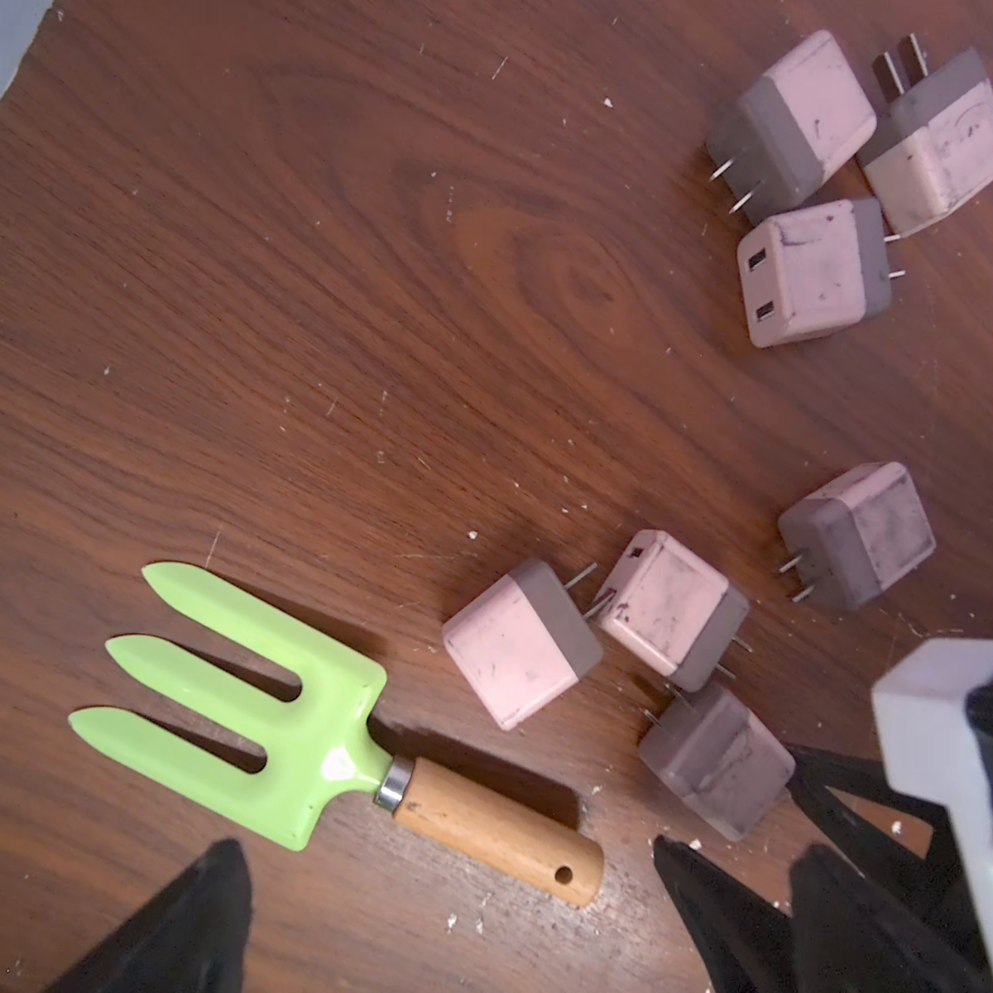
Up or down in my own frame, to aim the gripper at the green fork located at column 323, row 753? You'd move down.
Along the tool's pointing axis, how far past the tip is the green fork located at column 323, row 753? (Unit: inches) I'd say 3.1 in.
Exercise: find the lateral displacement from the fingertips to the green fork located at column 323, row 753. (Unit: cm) Probably 6.6 cm to the left.
